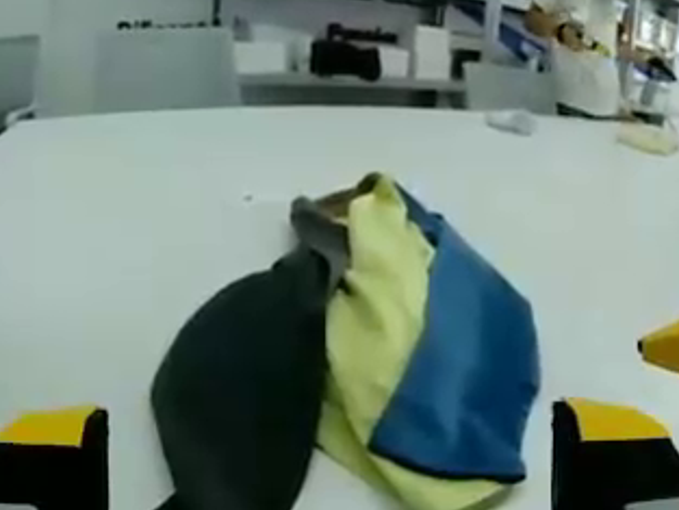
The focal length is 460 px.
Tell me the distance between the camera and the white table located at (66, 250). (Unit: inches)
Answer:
around 15.6 inches
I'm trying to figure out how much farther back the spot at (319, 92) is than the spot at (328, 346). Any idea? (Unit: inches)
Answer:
around 90.4 inches
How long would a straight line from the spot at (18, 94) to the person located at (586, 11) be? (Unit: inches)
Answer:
around 95.4 inches
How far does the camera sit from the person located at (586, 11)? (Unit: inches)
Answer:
around 52.2 inches
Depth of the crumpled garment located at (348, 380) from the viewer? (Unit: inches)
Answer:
around 9.9 inches
